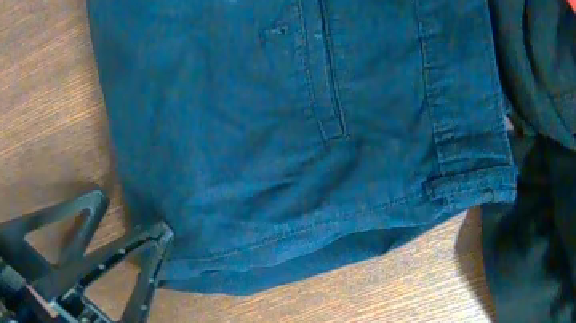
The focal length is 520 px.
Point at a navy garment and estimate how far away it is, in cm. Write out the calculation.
Pixel: (290, 24)
Edge pixels: (105, 100), (491, 38)
Span in pixels = √((491 - 105)² + (100 - 38)²) = 391 px
Physical span ≈ 23.6 cm
Depth = focal length × physical span / span in pixels = 520 × 23.6 / 391 = 31.4 cm
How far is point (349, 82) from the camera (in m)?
0.312
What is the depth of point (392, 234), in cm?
32.7
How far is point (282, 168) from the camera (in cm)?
30.5
